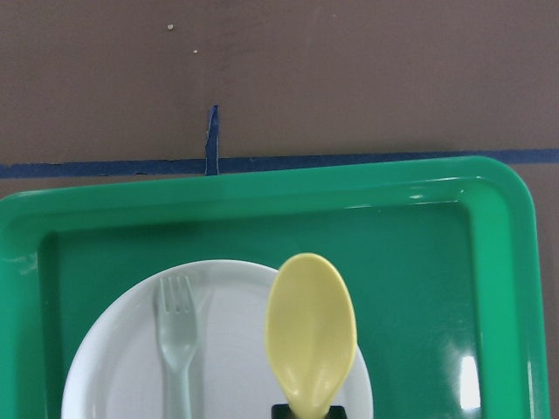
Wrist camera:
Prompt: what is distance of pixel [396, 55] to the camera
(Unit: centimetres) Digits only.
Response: 27.4

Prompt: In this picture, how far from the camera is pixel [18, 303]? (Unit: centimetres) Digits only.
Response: 24.8

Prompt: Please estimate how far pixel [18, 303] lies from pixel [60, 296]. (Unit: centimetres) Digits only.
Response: 2.3

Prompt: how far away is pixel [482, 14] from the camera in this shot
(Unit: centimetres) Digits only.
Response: 27.6

